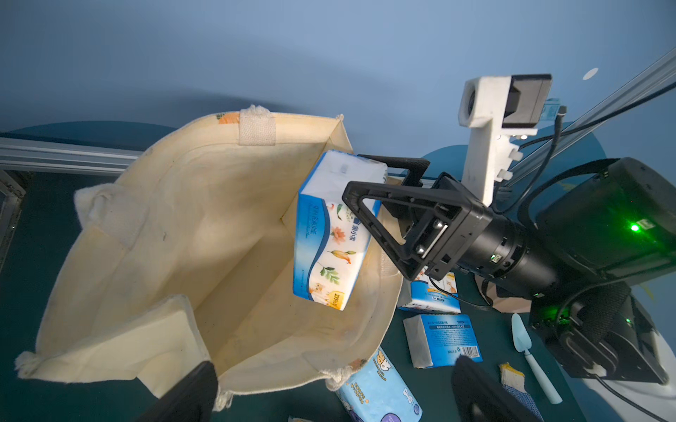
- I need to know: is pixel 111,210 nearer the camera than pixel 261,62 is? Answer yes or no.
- yes
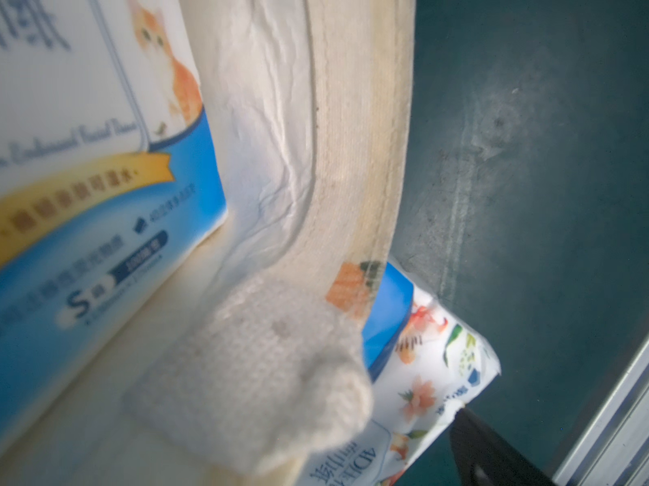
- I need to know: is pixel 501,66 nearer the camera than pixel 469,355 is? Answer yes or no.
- no
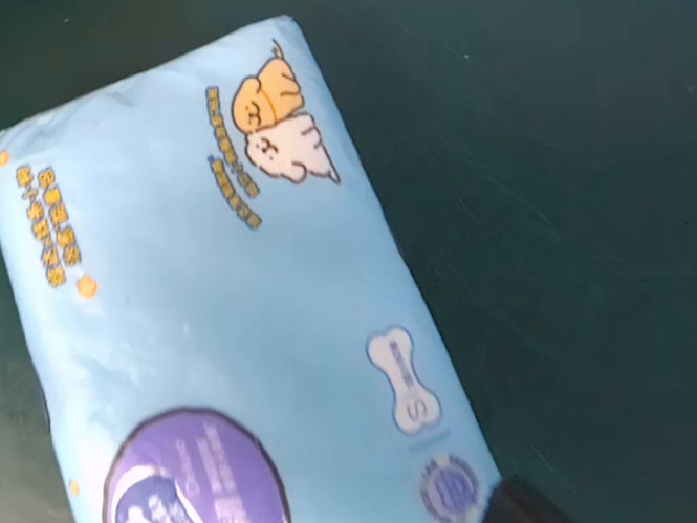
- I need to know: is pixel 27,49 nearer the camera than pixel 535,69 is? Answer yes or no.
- yes
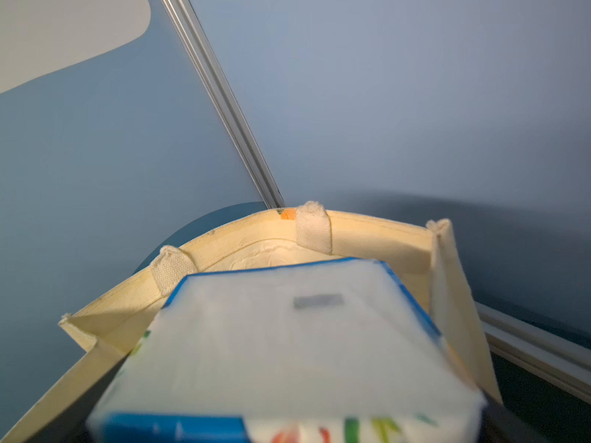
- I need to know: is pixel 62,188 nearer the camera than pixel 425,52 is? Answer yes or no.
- no
